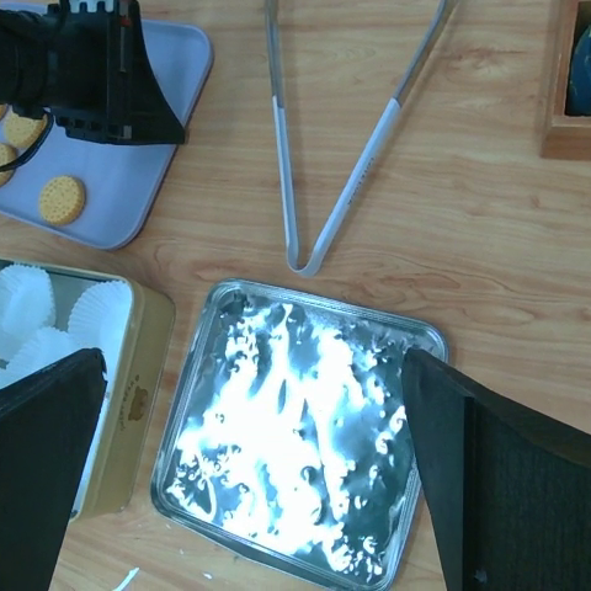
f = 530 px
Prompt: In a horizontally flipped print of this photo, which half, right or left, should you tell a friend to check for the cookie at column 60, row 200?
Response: right

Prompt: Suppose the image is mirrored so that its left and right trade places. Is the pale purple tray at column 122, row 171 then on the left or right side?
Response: right

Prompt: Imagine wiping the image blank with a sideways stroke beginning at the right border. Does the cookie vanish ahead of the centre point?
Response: no

